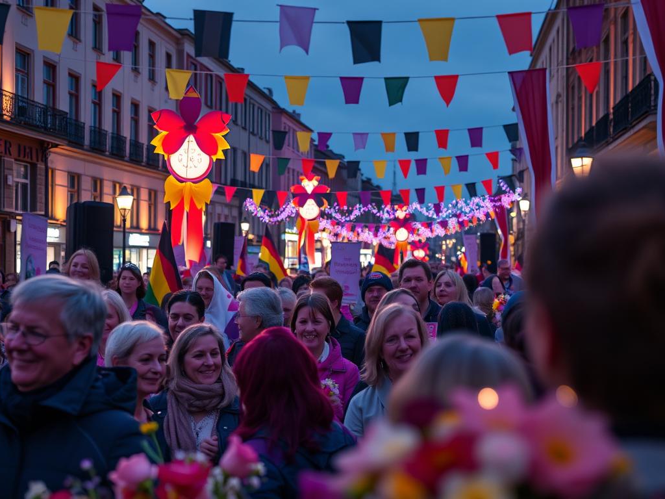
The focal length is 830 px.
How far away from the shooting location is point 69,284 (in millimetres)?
2966

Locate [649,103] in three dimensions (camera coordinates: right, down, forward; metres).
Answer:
(7.58, -3.48, 19.79)

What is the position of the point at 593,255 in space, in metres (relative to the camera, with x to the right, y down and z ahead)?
(0.35, 0.01, 1.13)

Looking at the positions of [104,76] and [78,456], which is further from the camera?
[104,76]

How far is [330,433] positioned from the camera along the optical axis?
11.5 ft

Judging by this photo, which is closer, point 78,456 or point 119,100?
point 78,456

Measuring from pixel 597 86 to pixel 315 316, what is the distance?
27.6m

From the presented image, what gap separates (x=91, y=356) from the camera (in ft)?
9.76

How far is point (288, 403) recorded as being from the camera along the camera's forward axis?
3449 millimetres

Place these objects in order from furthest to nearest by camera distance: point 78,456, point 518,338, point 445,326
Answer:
point 445,326
point 518,338
point 78,456

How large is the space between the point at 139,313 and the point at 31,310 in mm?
5820

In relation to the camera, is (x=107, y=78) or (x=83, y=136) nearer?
(x=107, y=78)

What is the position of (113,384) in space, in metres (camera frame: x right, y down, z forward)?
(-0.77, 0.48, 2.94)

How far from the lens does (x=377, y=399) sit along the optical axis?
4742 mm

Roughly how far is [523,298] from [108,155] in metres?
33.2

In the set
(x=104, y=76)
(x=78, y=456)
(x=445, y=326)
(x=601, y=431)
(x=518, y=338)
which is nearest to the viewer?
(x=601, y=431)

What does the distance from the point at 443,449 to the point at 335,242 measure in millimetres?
12438

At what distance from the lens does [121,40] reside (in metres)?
11.2

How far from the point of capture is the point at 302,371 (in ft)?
11.6

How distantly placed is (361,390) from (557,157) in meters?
38.9

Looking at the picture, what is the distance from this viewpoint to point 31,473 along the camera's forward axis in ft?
8.81

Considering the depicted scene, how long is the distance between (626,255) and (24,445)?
2250 mm

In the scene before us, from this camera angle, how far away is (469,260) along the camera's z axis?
2392cm
